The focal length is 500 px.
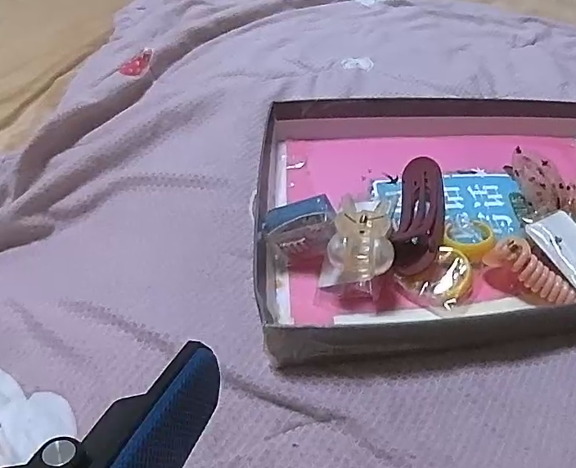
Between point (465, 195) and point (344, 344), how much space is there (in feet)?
0.570

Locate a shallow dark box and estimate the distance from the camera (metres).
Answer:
(488, 336), 0.266 metres

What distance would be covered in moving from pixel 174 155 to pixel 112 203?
0.217 feet

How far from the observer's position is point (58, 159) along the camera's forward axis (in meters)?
0.406

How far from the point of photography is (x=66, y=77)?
0.572 meters

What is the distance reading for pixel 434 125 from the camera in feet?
1.389

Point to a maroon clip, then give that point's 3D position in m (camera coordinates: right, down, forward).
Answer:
(420, 213), at (0.089, -0.014, 0.334)

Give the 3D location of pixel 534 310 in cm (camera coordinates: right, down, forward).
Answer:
(13.1, 4.3, 24.7)

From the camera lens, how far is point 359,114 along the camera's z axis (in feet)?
1.379

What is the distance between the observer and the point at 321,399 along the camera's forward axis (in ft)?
0.861

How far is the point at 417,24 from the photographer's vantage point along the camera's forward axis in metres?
0.604

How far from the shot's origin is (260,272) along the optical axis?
0.947ft

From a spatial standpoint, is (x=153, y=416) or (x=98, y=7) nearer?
(x=153, y=416)

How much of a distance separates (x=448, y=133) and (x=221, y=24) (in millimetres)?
330

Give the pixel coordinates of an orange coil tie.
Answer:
(533, 272)

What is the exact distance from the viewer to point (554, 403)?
243 millimetres

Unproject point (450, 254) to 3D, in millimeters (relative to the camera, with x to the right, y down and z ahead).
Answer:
(102, 13, 308)

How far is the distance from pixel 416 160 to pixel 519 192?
87 millimetres

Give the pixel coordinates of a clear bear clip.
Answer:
(358, 242)

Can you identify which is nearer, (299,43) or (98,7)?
(299,43)

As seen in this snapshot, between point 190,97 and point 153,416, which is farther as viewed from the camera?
point 190,97
